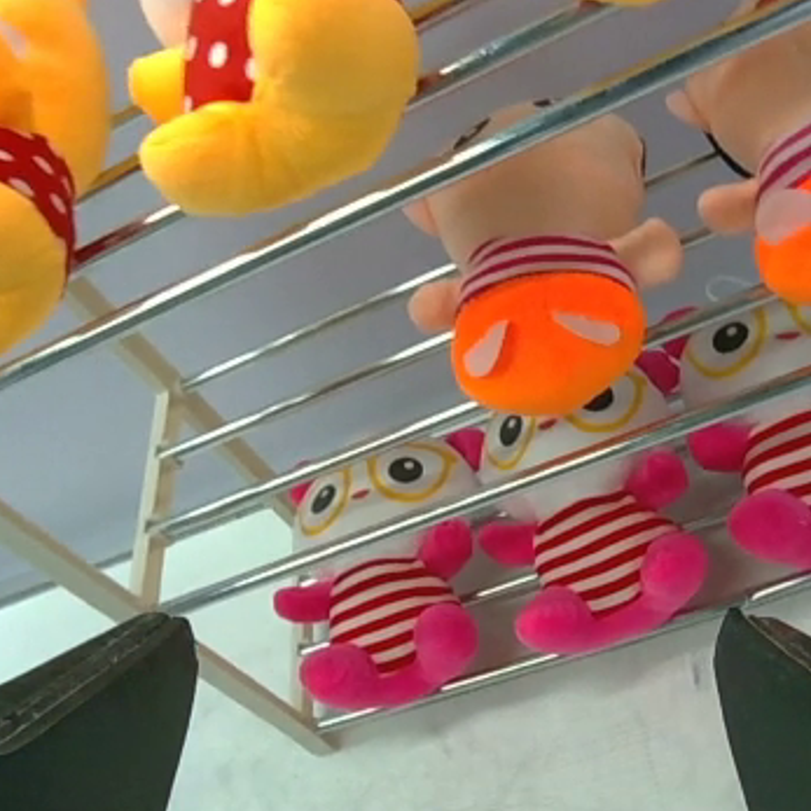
Does the stuffed toy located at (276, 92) come after or before the image centre in a right-to-left scan?
After
If you covered the right half of this photo with your hand, would most of the stuffed toy still be visible?
Yes
